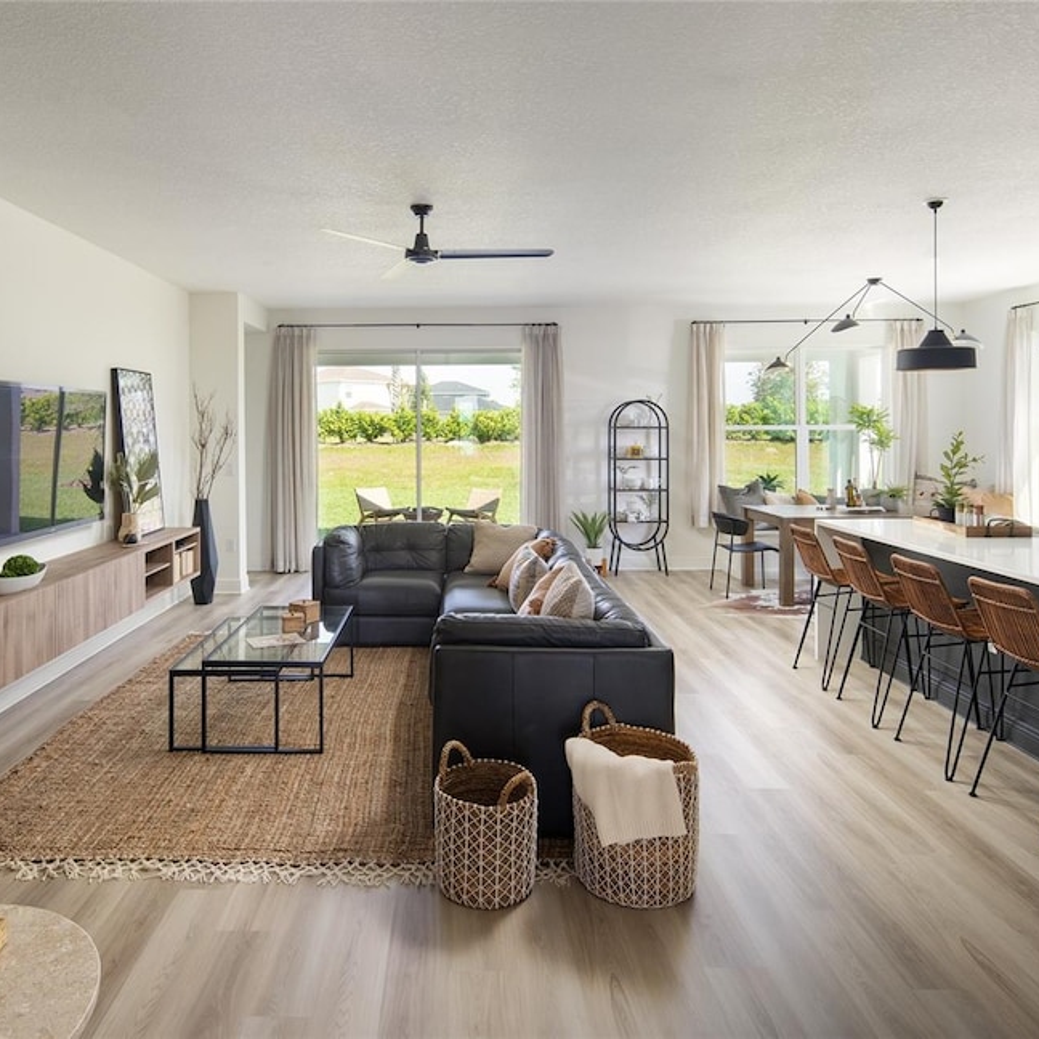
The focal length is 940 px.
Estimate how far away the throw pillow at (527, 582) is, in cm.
537.9
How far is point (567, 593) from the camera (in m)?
3.91
